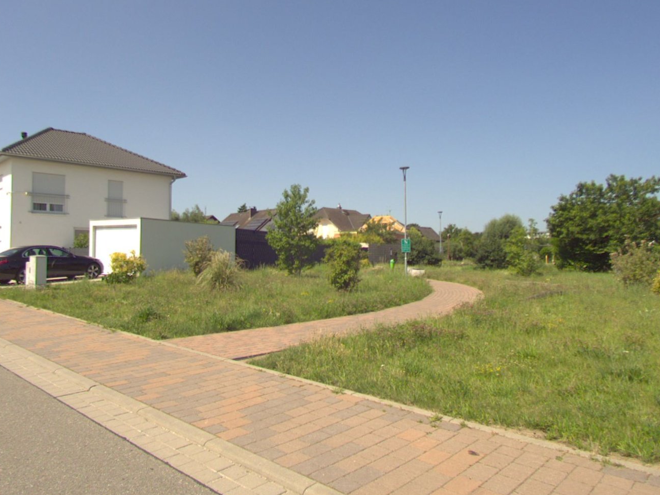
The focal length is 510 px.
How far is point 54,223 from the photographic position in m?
24.9

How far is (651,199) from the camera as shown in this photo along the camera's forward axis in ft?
112

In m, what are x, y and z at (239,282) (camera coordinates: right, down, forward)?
(-2.78, 1.03, 15.36)

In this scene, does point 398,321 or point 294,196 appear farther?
point 294,196

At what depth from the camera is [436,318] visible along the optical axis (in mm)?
10746

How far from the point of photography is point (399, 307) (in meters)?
13.1

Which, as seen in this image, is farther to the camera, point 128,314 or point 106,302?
point 106,302

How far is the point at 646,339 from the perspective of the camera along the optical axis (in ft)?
22.9

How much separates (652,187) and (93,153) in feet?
114

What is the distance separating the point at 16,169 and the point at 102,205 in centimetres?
466

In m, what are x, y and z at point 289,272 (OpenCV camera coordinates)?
(-2.03, 1.16, 24.44)

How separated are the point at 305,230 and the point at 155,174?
10.9 meters

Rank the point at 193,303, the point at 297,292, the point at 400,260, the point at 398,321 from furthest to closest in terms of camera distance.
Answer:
the point at 400,260 → the point at 297,292 → the point at 193,303 → the point at 398,321

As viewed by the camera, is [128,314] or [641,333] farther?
[128,314]

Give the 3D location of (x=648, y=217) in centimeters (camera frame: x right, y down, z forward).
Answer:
(2089, -196, 3588)

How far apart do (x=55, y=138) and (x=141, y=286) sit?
58.0 ft

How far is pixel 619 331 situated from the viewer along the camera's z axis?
333 inches

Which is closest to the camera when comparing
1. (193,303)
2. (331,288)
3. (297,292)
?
(193,303)

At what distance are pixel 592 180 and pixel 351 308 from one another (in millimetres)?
29204

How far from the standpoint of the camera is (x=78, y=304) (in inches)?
430

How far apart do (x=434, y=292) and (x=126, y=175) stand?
18.5 m

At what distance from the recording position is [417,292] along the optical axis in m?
15.6

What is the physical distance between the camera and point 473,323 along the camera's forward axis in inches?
350
